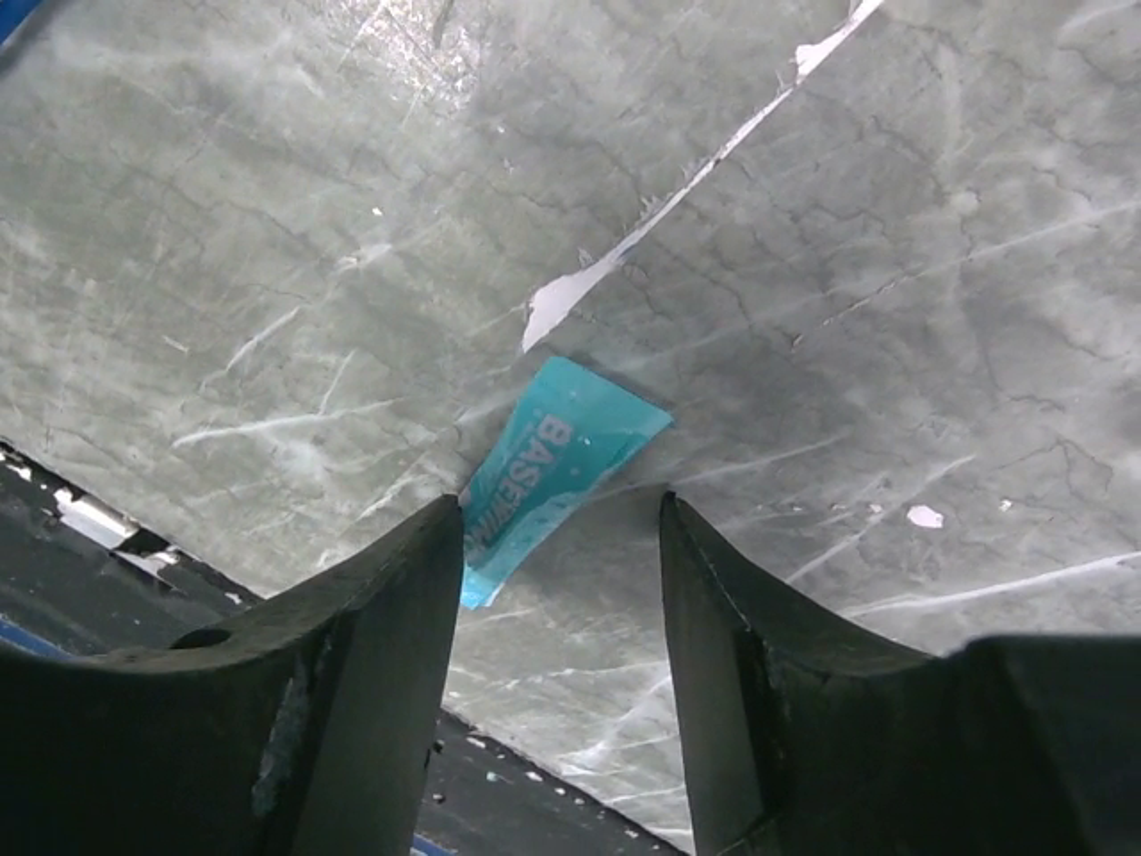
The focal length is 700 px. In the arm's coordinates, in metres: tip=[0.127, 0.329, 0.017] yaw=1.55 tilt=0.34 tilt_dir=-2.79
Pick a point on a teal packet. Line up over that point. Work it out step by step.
Teal packet: pixel (576, 428)
Going straight down, the gripper lands at: (558, 511)
Error right in the picture ≈ 0.005 m
Error up in the picture ≈ 0.023 m
Picture right, in the arm's axes = (cos(yaw), sin(yaw)) = (cos(1.55), sin(1.55)) = (0.021, 1.000)
Picture up, in the arm's axes = (-sin(yaw), cos(yaw)) = (-1.000, 0.021)
Move = error right × picture right + error up × picture up = 0.005 × (0.021, 1.000) + 0.023 × (-1.000, 0.021) = (-0.023, 0.005) m
Target = tip + move = (0.127, 0.329) + (-0.023, 0.005) = (0.104, 0.334) m
Length of the move = √((-0.023)² + 0.005²) = 0.024 m
Lined up before moving (within 0.02 m)? 0.024 ≥ 0.02, so no
